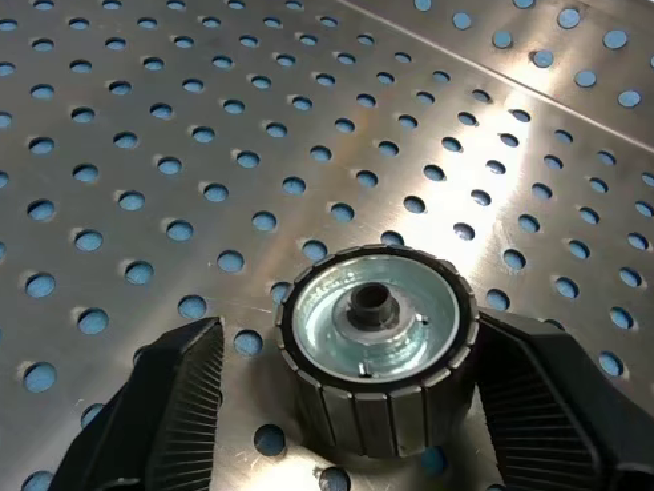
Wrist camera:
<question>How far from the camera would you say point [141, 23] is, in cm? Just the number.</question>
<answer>18.9</answer>
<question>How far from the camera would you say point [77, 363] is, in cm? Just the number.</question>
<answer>11.1</answer>
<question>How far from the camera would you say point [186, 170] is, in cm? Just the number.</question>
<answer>14.8</answer>
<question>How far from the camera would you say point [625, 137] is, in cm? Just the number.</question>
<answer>19.5</answer>
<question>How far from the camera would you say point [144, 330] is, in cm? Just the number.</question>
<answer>11.9</answer>
